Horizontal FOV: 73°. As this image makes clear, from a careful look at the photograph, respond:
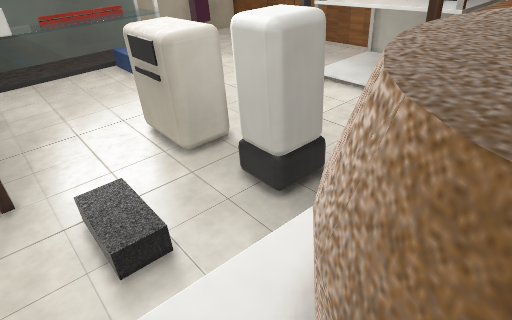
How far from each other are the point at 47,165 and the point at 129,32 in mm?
839

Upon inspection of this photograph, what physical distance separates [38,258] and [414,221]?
1479 mm

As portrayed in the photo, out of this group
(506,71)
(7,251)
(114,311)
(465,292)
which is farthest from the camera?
(7,251)

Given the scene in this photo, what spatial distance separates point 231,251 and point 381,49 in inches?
102.23

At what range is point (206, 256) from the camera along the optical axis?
1.231m

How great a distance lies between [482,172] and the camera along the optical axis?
3.86 inches

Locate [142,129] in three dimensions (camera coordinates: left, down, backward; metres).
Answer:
(0.714, -0.192, -2.187)

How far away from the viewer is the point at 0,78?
3.254m

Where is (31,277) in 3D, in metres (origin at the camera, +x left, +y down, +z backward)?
(0.776, 0.406, -1.201)

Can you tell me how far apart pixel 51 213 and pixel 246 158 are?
0.879m

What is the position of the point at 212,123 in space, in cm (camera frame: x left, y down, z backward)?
(23.8, -20.0, -190.6)

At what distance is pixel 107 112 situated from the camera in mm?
2474

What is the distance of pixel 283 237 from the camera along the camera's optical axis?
38.3cm

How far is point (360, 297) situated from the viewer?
14.0 cm

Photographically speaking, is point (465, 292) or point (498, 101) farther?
point (498, 101)

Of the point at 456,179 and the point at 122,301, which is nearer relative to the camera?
the point at 456,179

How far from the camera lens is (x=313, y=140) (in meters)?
1.547

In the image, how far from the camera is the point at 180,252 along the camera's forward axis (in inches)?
49.45

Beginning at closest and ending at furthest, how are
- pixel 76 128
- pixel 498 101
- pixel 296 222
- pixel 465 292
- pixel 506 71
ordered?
pixel 465 292
pixel 498 101
pixel 506 71
pixel 296 222
pixel 76 128

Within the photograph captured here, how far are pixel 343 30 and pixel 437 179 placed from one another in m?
3.917

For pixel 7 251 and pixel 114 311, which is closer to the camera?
pixel 114 311

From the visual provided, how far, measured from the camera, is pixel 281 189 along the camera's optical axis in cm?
150.0

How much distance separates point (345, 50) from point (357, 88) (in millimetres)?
1107
